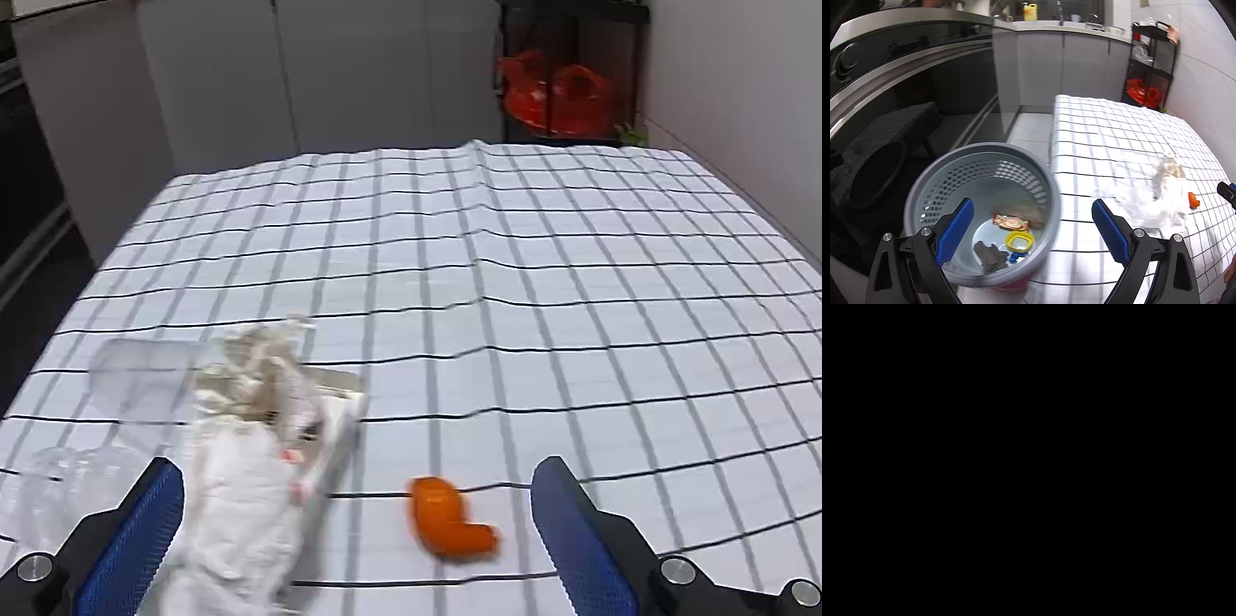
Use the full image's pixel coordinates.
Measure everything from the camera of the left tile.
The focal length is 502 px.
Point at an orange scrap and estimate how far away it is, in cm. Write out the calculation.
Location: (449, 519)
Endpoints: (421, 545), (468, 503)
Span in pixels = √((468 − 421)² + (545 − 503)²) = 63 px
Physical span ≈ 2.7 cm
Depth = focal length × physical span / span in pixels = 502 × 2.7 / 63 = 21.5 cm
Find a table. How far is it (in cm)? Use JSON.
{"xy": [517, 294], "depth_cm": 33.9}
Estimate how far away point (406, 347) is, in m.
0.31
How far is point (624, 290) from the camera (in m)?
0.33
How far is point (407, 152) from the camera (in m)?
0.56
